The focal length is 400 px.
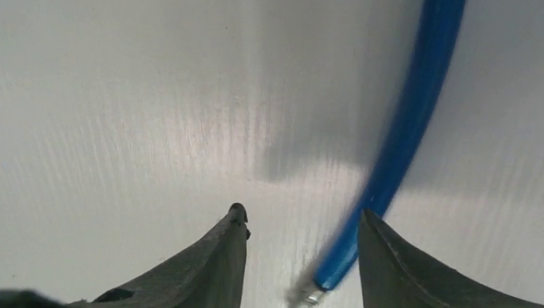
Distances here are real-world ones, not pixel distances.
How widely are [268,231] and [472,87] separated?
10.2 centimetres

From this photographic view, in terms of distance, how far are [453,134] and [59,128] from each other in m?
0.16

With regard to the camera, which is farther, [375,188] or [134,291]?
[375,188]

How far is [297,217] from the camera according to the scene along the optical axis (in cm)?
17.0

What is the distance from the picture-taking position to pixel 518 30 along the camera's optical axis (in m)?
0.12

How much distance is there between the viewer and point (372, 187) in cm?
15.5

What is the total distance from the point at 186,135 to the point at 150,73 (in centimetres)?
2.7

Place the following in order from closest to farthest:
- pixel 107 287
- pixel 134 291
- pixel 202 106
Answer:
1. pixel 134 291
2. pixel 202 106
3. pixel 107 287

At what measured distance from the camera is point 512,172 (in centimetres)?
13.8

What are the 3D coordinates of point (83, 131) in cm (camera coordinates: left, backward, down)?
(8.0, -17.8, -0.9)

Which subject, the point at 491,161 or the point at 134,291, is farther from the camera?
the point at 491,161

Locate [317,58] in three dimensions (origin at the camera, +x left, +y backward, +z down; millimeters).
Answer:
(-16, -138, -33)

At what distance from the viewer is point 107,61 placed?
159 millimetres

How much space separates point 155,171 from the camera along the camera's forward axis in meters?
0.18

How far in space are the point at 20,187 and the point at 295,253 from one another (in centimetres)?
13.8

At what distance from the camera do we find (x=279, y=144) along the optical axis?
157 mm

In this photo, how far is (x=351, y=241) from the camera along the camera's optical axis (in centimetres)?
16.9
